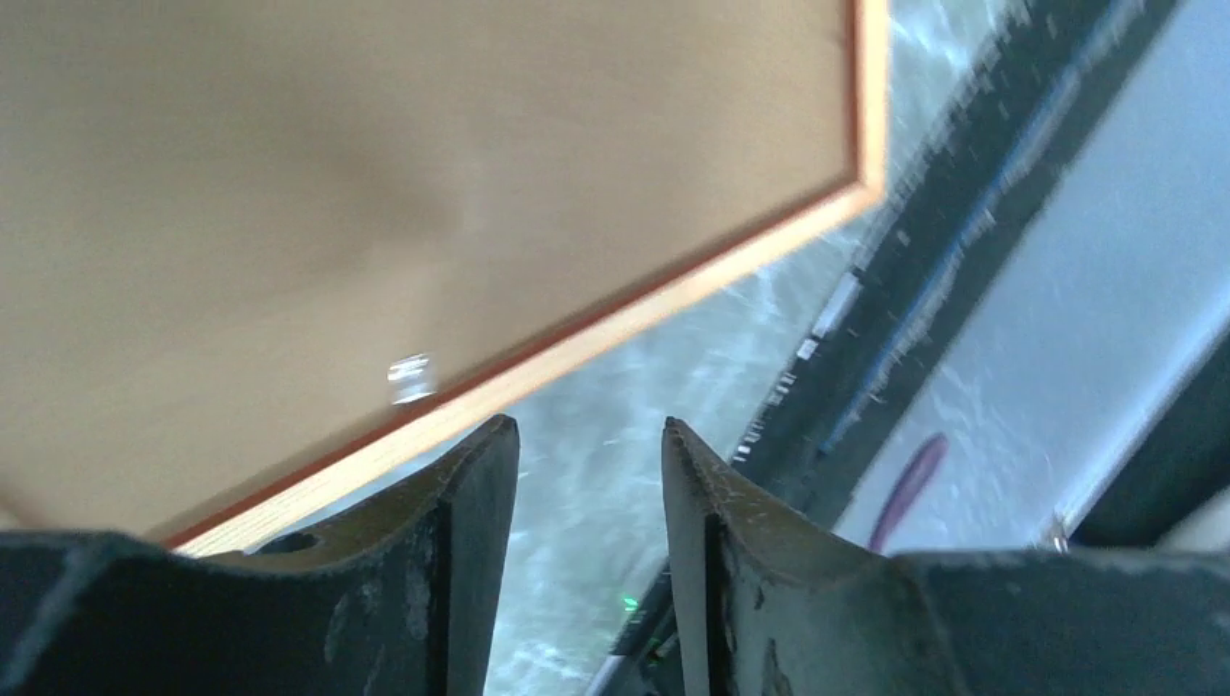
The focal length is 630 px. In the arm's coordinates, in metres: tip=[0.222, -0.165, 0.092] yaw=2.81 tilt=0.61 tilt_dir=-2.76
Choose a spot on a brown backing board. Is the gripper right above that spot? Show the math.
Brown backing board: at (327, 189)
Where the gripper would land: (484, 301)
Error right in the picture ≈ -0.042 m
Error up in the picture ≈ 0.043 m
Picture right, in the arm's axes = (cos(yaw), sin(yaw)) = (cos(2.81), sin(2.81)) = (-0.946, 0.326)
Picture up, in the arm's axes = (-sin(yaw), cos(yaw)) = (-0.326, -0.946)
Move = error right × picture right + error up × picture up = -0.042 × (-0.946, 0.326) + 0.043 × (-0.326, -0.946) = (0.026, -0.054) m
Target = tip + move = (0.222, -0.165) + (0.026, -0.054) = (0.248, -0.219) m
Length of the move = √(0.026² + (-0.054)²) = 0.060 m
Lined up (within 0.02 m)? 0.060 ≥ 0.02, so no
